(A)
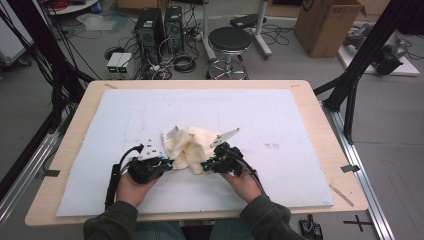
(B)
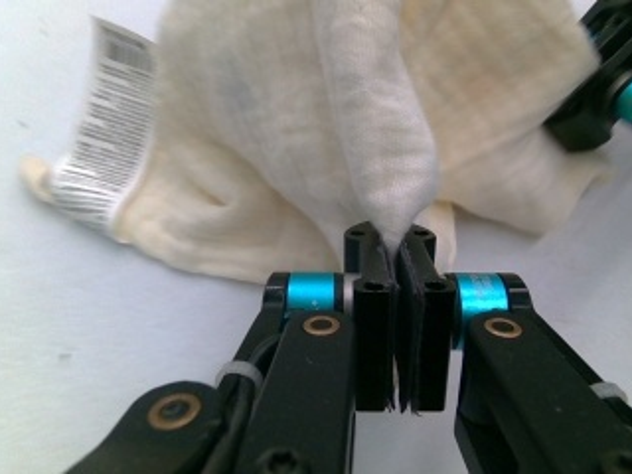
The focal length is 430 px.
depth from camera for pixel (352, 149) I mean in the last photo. Approx. 10.9 centimetres
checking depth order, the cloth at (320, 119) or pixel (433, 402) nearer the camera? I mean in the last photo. Pixel (433, 402)
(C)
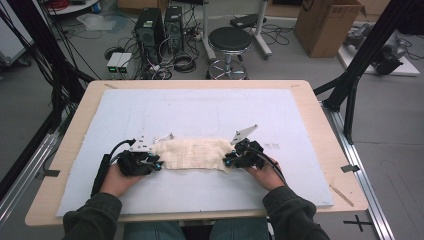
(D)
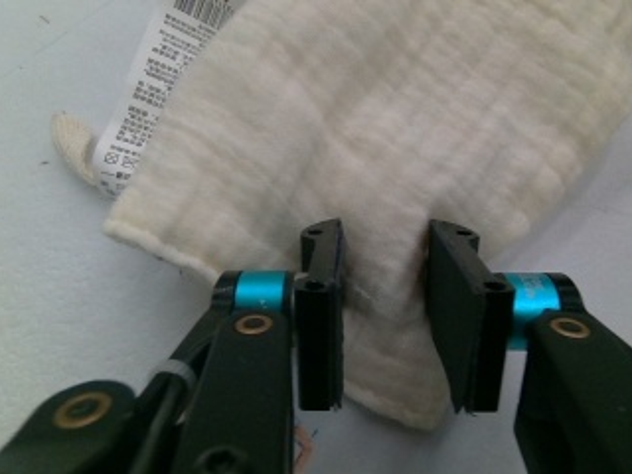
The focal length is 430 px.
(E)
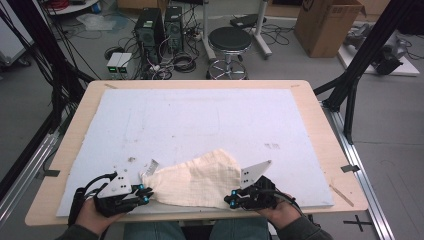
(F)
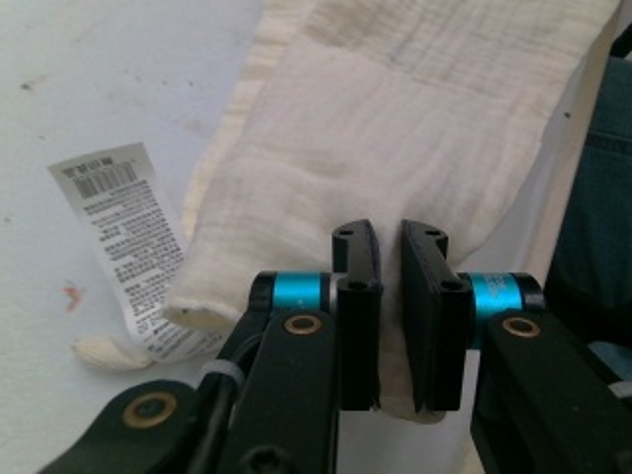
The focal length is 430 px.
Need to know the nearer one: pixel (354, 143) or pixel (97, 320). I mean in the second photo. Pixel (354, 143)
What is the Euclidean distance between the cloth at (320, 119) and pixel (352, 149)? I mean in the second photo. Approx. 1.6 centimetres
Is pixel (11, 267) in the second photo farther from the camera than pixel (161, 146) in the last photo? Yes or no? No
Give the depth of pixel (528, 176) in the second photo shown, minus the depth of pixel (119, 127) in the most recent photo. -7.3 centimetres
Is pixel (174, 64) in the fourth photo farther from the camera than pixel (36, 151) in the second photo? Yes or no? No
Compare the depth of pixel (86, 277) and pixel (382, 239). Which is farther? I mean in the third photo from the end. Pixel (86, 277)
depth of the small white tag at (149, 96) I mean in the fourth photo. Approx. 13.5 centimetres
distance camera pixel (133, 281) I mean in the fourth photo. Approx. 11.9 centimetres
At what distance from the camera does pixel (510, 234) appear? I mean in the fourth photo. Approx. 9.8 centimetres
